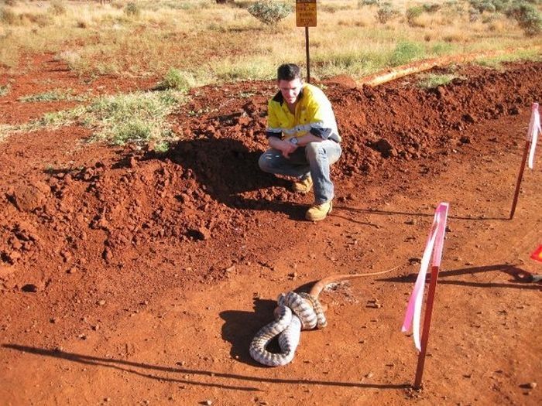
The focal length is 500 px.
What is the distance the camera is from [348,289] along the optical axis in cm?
414

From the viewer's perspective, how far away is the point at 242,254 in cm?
466

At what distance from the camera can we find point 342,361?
133 inches

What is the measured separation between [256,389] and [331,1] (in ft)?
119

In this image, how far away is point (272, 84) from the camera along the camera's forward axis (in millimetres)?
9523

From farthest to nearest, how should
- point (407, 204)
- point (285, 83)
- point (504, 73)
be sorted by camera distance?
point (504, 73) → point (407, 204) → point (285, 83)

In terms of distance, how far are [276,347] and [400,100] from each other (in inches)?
210

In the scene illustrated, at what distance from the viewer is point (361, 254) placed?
15.1ft

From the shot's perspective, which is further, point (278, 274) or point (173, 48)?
point (173, 48)

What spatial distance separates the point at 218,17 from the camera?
25.4 metres

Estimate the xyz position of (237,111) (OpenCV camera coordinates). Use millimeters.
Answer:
(-515, -1397, 7711)

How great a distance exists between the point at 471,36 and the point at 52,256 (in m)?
18.0

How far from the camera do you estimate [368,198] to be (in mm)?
5621

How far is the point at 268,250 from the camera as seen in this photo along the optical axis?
4703 mm

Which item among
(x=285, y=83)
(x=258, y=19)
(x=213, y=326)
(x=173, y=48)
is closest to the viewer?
(x=213, y=326)

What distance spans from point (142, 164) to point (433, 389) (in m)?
3.72

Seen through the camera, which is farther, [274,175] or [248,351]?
[274,175]

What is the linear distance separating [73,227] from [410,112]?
17.3 feet

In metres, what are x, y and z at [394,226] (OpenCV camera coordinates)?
(1.23, 0.24, 5.02)

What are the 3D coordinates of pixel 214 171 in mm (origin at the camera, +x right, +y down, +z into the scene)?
(-625, -353, 5613)

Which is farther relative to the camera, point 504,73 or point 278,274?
point 504,73

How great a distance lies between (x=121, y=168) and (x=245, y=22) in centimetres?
1952

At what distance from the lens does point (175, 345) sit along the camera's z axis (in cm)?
359
